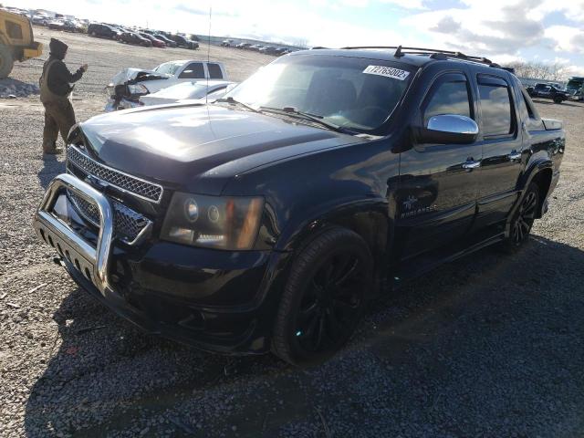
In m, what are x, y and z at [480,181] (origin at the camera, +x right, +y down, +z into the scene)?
(1.59, -0.32, 4.05)

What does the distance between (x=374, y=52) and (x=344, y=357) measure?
2399 mm

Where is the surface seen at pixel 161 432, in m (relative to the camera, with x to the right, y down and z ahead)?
(-0.64, 1.05, 2.34)

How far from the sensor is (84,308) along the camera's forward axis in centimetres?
333

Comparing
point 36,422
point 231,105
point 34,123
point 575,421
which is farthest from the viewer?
point 34,123

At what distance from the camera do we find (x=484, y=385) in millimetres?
3020

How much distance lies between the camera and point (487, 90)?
426 cm

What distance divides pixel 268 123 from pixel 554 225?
205 inches

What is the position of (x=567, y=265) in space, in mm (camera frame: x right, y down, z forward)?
(3016, 505, 5258)

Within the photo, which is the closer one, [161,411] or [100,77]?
[161,411]

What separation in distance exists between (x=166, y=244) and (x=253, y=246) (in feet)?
1.42

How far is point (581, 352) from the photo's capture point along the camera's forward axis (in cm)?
353

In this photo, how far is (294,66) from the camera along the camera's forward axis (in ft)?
13.4

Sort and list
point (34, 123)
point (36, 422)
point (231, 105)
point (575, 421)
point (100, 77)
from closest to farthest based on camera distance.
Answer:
point (36, 422), point (575, 421), point (231, 105), point (34, 123), point (100, 77)

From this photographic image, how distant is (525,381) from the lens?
3.10 metres

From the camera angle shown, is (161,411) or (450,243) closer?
(161,411)

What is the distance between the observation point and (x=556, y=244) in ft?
19.5

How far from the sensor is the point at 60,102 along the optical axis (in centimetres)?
783

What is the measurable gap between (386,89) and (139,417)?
2635 mm

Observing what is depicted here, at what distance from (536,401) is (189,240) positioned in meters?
2.30

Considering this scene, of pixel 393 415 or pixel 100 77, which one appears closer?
pixel 393 415

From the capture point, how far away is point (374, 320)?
3.64 meters

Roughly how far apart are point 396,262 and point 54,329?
7.64ft
